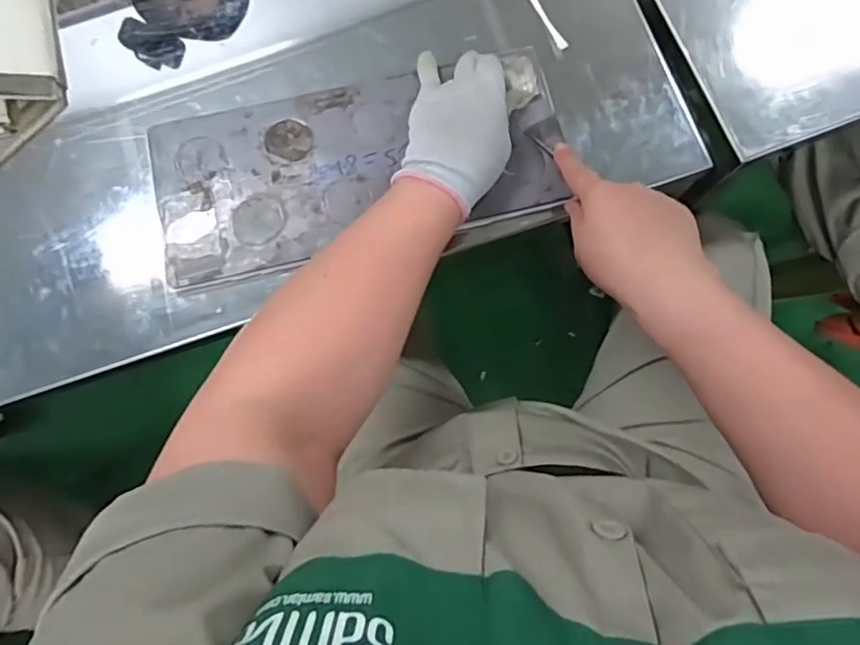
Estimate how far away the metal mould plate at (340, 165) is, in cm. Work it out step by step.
Edges: (156, 211), (558, 127)
Real span: about 35.7 cm
Span in the image = sqrt((558 - 156)^2 + (211 - 127)^2) = 411 px
Focal length: about 610 px
Depth = focal length * real span / span in the image = 610 * 35.7 / 411 = 53.0 cm
